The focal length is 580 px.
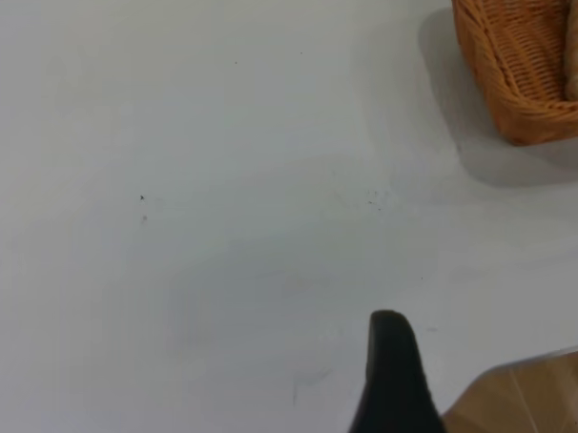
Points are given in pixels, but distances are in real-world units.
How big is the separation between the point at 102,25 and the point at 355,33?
0.26 metres

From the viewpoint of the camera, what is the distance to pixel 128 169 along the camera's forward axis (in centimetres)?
51.6

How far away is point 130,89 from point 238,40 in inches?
4.54

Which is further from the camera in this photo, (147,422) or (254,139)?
(254,139)

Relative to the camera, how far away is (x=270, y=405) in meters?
0.41

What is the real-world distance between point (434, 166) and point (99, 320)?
0.30m

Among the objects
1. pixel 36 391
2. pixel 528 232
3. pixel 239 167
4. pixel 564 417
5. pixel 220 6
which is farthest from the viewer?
pixel 220 6

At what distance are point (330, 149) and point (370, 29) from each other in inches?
5.65

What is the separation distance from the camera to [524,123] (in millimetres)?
427

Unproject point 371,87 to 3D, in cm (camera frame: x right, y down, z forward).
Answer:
(7.6, -11.9, 53.8)

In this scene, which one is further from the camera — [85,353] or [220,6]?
[220,6]

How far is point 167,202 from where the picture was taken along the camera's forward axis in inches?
19.57

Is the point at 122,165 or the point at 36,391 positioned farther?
the point at 122,165

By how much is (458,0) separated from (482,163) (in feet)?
0.43

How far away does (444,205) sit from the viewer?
0.48m

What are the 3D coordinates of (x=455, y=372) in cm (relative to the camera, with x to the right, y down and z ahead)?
(11.8, 11.1, 41.6)

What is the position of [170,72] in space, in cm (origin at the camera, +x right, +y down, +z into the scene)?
(-11.4, -13.8, 56.4)

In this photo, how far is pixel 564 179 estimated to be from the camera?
1.572 ft

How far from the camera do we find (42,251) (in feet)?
1.59

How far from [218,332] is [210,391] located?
0.04 meters

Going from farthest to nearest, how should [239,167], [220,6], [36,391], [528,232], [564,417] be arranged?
[220,6]
[239,167]
[528,232]
[36,391]
[564,417]

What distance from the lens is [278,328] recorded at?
0.44m

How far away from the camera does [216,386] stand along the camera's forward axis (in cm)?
42.3
